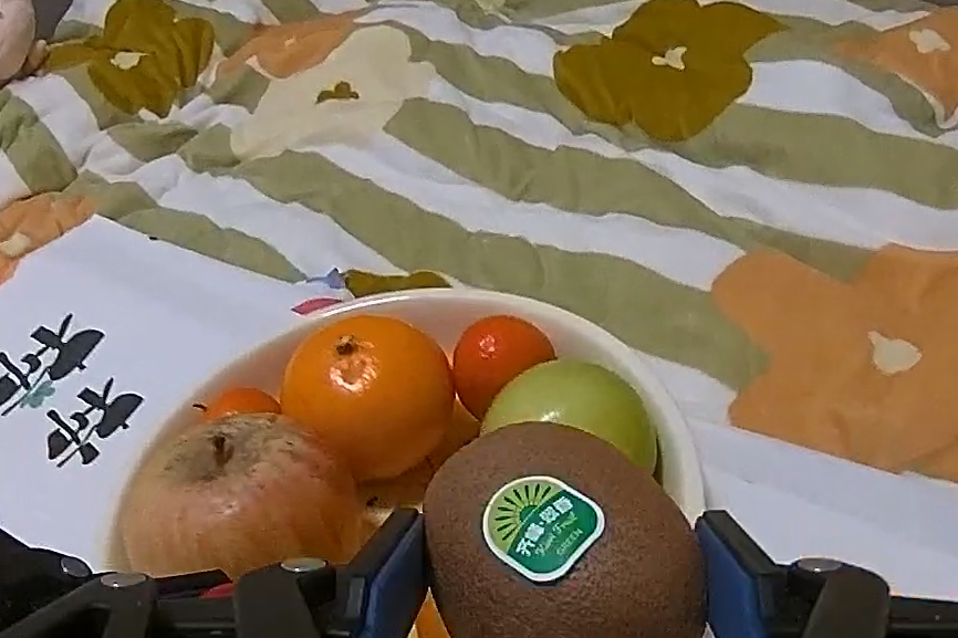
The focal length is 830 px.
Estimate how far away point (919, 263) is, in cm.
59.9
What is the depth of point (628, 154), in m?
0.788
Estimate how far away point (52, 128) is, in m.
0.947
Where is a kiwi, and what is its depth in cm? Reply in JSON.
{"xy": [565, 587], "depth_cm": 12.0}
